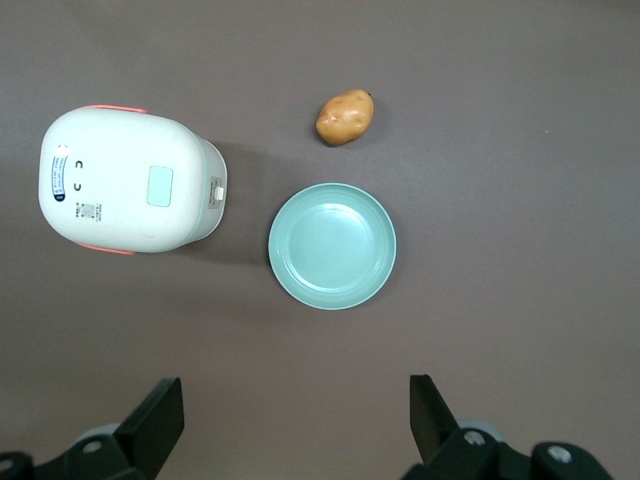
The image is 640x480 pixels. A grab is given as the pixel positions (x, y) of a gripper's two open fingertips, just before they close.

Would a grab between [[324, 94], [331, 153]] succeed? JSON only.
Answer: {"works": true}

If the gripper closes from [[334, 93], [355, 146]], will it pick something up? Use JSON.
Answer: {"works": true}

